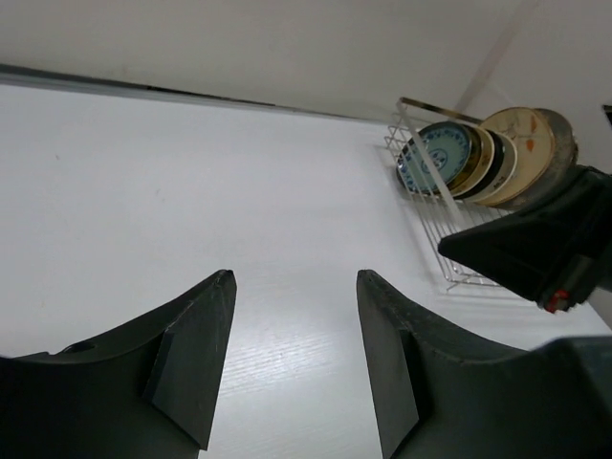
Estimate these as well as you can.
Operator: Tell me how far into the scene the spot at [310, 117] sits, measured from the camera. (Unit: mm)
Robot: 782 mm
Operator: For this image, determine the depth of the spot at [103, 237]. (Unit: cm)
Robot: 43.0 cm
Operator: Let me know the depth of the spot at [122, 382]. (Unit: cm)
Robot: 6.1 cm
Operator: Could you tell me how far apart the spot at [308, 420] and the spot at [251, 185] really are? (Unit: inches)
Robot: 13.6 in
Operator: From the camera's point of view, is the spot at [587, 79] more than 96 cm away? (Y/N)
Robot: N
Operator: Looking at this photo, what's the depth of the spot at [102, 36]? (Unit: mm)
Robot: 566 mm
